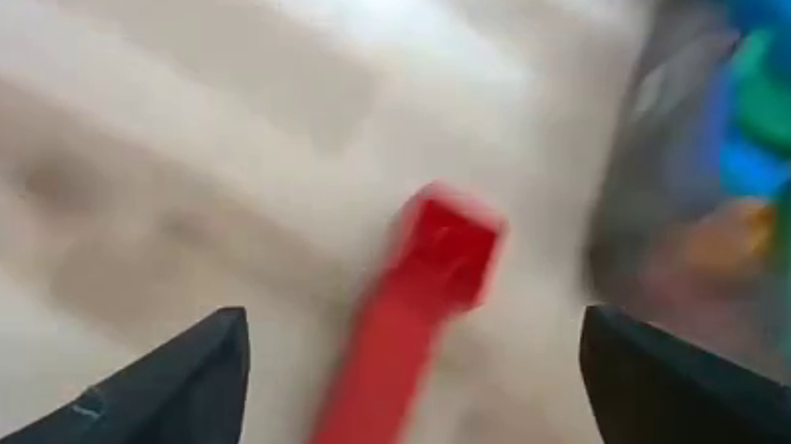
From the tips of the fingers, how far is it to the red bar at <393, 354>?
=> 9.6 centimetres
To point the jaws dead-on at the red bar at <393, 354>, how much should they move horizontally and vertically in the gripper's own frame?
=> left by 0.3 centimetres / down by 5.2 centimetres
